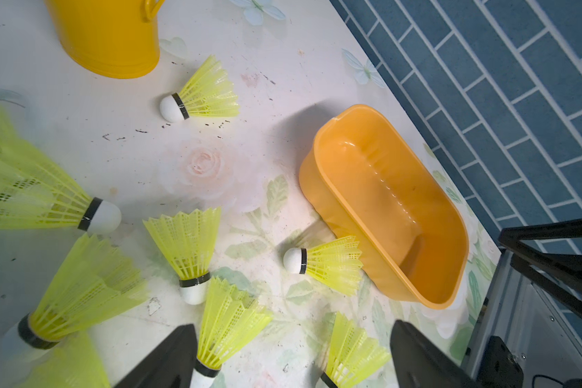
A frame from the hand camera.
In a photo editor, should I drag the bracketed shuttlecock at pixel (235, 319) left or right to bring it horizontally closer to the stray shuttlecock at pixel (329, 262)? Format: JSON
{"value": "right"}
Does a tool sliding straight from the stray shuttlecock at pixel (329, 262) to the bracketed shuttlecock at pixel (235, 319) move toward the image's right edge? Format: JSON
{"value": "no"}
